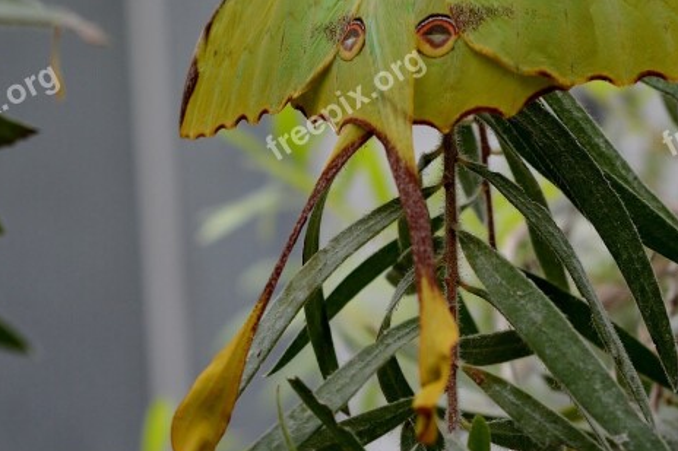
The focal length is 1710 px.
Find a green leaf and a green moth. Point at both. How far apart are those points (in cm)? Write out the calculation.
Green leaf: at (596, 207), depth ≈ 34.1 cm
Green moth: at (471, 22), depth ≈ 31.3 cm
Difference across the image ≈ 4.4 cm
Depth difference = 34.1 - 31.3 = 2.8 cm
Distance = √(difference across the image² + depth difference²) = √(4.4² + 2.8²) = 5.2 cm
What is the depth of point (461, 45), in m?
0.31
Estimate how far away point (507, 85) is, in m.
0.31
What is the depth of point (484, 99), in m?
0.31
